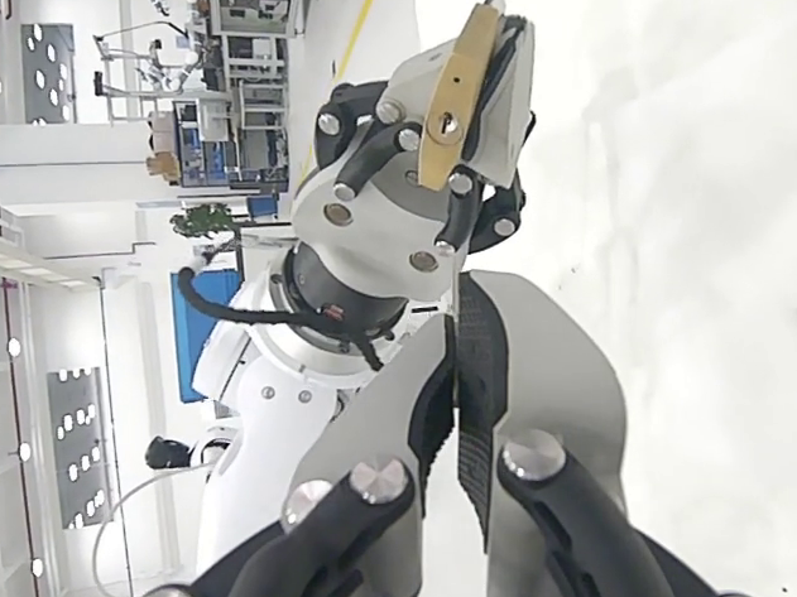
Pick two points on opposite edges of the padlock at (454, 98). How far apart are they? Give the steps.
True span ≈ 5.8 cm
Opposite edges: (427, 188), (485, 1)
Apparent span = √((485 − 427)² + (188 − 1)²) = 196 px
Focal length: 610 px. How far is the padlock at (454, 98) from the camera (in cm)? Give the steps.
Depth = focal length × true span ÷ apparent span = 610 × 5.8 ÷ 196 = 18.1 cm
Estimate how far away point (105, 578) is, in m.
5.55
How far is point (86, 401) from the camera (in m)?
5.69
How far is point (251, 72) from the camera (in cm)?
521.3
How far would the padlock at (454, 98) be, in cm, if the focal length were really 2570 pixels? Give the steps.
Depth = focal length × true span ÷ apparent span = 2570 × 5.8 ÷ 196 = 76.1 cm
